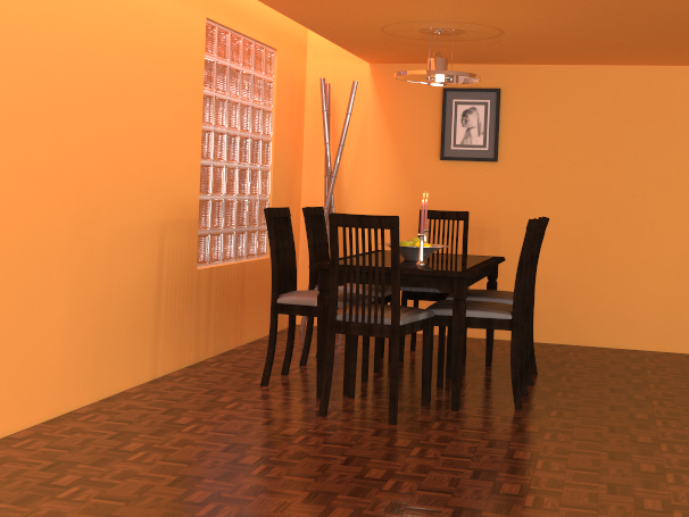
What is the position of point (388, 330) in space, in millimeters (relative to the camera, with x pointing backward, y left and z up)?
(-3917, -170, -276)

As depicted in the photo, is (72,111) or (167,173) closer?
(72,111)

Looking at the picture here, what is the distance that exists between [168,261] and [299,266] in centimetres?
200

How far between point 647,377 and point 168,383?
240 cm

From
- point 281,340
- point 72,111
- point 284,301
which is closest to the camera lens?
point 72,111

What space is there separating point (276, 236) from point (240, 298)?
3.60 ft

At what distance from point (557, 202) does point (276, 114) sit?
5.90 feet

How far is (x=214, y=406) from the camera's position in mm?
4104

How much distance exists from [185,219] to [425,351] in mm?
1379

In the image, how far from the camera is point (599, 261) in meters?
6.12

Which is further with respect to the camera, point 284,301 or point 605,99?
point 605,99

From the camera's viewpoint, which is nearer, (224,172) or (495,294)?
(495,294)

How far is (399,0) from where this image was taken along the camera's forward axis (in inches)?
168

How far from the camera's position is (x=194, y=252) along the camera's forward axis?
4969 mm

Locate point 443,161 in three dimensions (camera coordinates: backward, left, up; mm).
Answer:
(-6335, -628, 611)

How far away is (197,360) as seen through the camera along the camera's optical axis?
5.08 metres

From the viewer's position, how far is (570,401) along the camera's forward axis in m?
4.46

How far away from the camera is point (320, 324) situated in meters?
4.31

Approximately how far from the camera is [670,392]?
477cm

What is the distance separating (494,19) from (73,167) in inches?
81.2

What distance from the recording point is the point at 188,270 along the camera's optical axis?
490 cm

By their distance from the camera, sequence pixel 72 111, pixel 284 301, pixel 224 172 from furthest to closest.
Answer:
pixel 224 172
pixel 284 301
pixel 72 111

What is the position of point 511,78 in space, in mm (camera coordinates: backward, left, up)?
(-6199, -1034, 1115)
